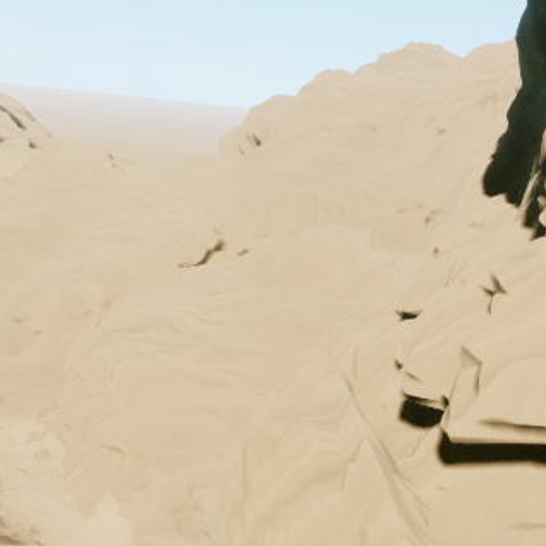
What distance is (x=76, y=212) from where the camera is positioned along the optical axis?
43981 mm

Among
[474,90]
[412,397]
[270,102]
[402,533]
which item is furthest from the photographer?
[270,102]

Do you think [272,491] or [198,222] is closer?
[272,491]

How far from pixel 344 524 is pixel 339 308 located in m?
21.1

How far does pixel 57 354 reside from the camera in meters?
39.0

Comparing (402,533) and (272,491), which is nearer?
(402,533)

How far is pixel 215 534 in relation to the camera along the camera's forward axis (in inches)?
995

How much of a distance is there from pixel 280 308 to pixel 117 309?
9.97 m

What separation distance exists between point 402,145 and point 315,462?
35.4 m

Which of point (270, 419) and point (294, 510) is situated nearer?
point (294, 510)

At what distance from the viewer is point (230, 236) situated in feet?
135

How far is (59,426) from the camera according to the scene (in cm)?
3613

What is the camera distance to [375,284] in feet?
99.2

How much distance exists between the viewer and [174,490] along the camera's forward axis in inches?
1118

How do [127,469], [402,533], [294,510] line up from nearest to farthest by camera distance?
[402,533], [294,510], [127,469]

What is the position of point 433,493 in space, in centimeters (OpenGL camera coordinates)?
(280, -375, -946)

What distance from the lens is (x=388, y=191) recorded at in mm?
40320

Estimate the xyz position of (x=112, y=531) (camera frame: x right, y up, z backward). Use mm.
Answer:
(-7788, -12809, -29753)

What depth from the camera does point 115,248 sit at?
38021 mm

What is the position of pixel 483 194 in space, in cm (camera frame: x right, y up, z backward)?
(648, 241, -1603)

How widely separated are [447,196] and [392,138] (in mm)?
7284

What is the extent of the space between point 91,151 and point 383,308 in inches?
1582

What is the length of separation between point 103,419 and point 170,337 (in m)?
5.92
